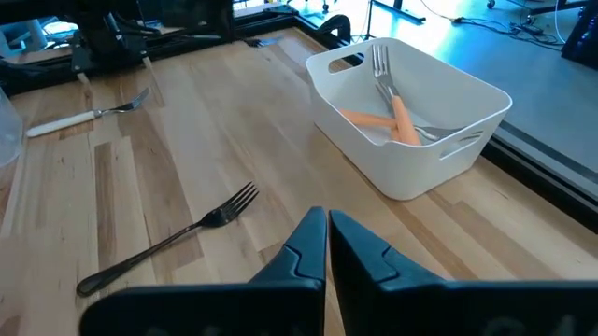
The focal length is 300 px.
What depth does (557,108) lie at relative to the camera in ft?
5.986

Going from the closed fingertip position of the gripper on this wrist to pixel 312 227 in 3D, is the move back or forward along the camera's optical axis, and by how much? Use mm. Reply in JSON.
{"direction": "back", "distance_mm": 24}

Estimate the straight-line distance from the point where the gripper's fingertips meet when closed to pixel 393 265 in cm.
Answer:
4.5

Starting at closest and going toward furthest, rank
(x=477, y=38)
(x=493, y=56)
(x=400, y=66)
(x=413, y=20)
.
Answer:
1. (x=400, y=66)
2. (x=493, y=56)
3. (x=477, y=38)
4. (x=413, y=20)

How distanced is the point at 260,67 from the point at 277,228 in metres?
0.336

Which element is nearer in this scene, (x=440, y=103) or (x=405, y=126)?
(x=405, y=126)

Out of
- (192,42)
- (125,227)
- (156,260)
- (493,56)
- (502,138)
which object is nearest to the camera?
(156,260)

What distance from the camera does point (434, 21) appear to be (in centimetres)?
287.4

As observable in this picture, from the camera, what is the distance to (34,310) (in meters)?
0.247

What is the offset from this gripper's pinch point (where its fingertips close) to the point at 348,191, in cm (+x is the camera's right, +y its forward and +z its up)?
(3.5, 21.3, -0.6)

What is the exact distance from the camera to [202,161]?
1.200 ft

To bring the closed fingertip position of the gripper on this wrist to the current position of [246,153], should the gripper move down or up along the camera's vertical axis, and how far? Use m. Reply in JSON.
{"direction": "up", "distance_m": 0.037}

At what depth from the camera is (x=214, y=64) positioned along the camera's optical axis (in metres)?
0.547

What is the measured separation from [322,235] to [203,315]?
48mm

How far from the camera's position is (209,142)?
0.391 m

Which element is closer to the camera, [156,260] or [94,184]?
[156,260]

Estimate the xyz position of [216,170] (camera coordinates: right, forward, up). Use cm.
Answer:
(-10.3, 35.4, -0.2)

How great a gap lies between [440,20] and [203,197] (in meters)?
3.285

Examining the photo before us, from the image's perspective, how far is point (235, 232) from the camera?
0.959 ft

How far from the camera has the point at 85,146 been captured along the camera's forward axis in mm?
396

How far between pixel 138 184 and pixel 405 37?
9.216ft

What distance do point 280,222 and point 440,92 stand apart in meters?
0.240

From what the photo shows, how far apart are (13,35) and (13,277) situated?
1.994 m

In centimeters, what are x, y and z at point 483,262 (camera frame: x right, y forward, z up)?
(15.4, 25.9, -8.1)

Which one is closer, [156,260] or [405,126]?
[156,260]

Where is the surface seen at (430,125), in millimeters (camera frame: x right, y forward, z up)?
(158, 382, 54)

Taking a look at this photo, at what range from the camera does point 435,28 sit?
276.9cm
